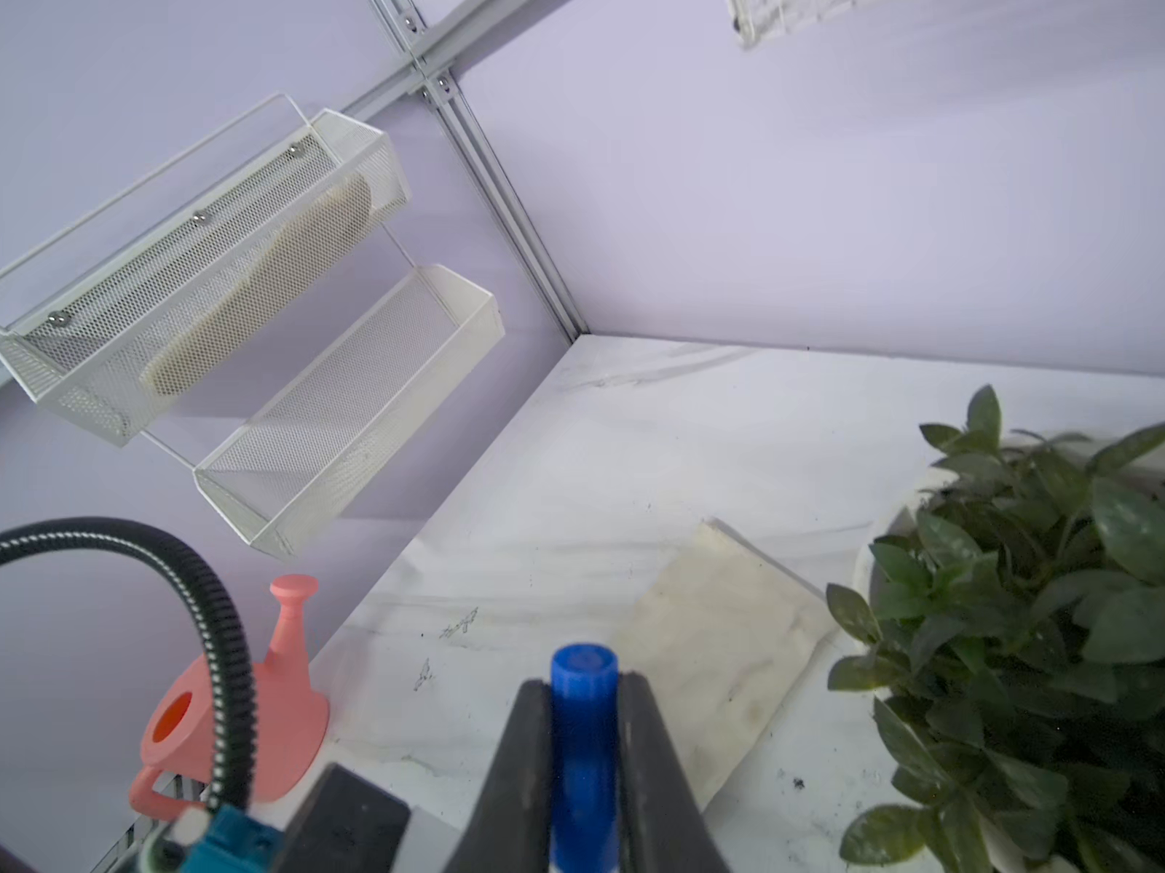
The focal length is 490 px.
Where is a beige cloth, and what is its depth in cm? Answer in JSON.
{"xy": [721, 634], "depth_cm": 35.8}
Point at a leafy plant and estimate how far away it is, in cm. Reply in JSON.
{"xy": [1158, 565], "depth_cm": 11.9}
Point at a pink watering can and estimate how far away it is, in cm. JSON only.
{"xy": [293, 711], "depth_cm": 47.7}
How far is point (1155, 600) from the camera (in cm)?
11.1
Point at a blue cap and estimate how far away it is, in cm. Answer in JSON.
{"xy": [585, 665], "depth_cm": 8.4}
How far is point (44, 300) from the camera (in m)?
0.417
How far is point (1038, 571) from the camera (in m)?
0.162
